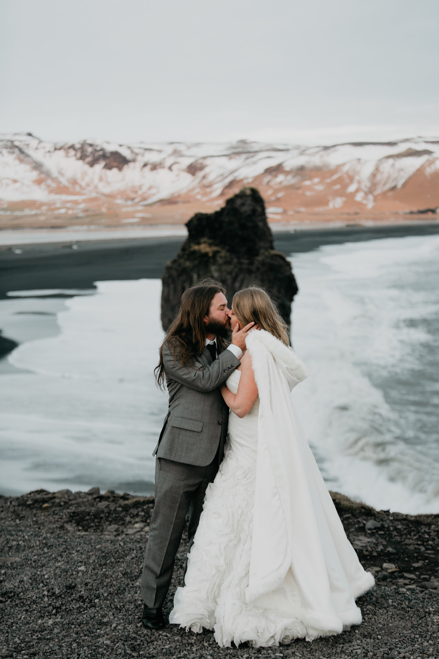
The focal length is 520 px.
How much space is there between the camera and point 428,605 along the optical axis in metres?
3.31

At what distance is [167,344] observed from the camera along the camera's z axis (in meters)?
2.88

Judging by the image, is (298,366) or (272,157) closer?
(298,366)

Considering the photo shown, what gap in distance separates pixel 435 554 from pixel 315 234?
34.6 m

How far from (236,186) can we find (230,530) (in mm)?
30946

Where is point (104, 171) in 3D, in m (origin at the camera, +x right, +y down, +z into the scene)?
(-6.80, -9.36, 30.88)

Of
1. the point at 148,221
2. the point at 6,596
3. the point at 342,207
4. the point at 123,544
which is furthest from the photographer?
the point at 342,207

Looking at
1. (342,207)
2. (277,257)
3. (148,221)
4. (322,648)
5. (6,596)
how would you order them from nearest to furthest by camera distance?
(322,648) < (6,596) < (277,257) < (148,221) < (342,207)

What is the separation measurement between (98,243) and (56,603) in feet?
92.1

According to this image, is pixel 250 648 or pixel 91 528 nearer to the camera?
pixel 250 648

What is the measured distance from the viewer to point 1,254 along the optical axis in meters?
26.5

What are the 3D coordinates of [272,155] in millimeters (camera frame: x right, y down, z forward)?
(3262, -10731, 32250)

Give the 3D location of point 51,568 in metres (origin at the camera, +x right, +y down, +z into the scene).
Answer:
(-1.30, 1.84, 4.03)

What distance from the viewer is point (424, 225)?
124 ft

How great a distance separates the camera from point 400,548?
4660mm

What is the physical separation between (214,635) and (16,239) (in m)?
27.5

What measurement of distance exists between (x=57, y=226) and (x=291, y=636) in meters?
29.4

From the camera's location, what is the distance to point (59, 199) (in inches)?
1198

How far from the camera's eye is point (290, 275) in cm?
1336

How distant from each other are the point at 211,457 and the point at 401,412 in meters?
15.5

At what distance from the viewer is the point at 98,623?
3.10 meters

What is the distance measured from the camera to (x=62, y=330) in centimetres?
2450
